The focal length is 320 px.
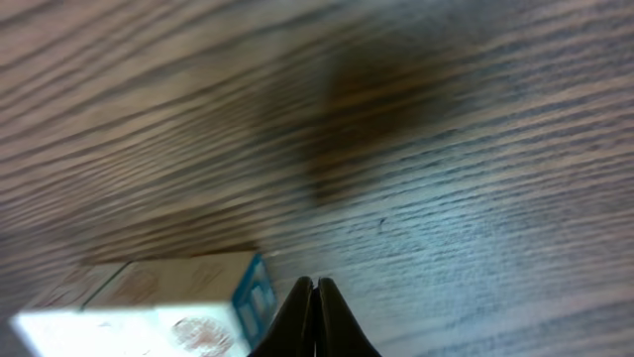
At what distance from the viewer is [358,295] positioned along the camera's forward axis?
0.422 feet

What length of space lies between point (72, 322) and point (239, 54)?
0.11 meters

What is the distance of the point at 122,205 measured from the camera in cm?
13.0

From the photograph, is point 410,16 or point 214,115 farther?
point 214,115

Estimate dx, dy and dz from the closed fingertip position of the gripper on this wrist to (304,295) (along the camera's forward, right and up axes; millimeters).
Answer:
(-15, -2, 6)

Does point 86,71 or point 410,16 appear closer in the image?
point 410,16

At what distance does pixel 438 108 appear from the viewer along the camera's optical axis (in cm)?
9.7

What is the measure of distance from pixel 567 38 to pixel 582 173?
0.133 ft

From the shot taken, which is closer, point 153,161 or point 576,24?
point 576,24

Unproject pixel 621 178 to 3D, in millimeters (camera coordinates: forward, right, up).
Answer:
(96, 92, 0)

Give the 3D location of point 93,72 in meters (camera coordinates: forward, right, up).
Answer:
(0.110, -0.076, 0.036)

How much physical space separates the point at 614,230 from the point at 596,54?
5.7cm

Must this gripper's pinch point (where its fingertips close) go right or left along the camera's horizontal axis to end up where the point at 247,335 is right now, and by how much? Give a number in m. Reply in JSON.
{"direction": "left", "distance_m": 0.023}

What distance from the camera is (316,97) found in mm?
101

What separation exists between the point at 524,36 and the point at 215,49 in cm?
8.9

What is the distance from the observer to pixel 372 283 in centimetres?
12.5

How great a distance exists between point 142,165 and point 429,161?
0.10 metres

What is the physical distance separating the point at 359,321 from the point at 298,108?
0.299 feet

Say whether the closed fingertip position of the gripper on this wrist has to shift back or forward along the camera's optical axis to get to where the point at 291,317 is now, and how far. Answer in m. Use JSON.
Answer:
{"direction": "back", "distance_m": 0.027}

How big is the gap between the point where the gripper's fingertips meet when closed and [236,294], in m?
0.03

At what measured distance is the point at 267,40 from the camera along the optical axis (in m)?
0.10

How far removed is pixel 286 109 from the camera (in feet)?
0.34

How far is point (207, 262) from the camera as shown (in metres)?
0.13

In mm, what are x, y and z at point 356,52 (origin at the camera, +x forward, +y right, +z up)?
(94, 12, 37)

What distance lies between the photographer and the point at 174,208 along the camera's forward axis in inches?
4.98
